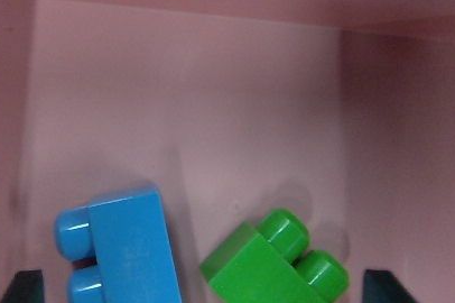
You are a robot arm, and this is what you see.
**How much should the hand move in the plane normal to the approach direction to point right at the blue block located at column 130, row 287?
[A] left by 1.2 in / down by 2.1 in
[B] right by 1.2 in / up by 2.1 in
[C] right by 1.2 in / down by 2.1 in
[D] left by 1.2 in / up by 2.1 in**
[A] left by 1.2 in / down by 2.1 in

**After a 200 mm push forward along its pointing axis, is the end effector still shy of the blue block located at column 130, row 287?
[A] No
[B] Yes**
[A] No

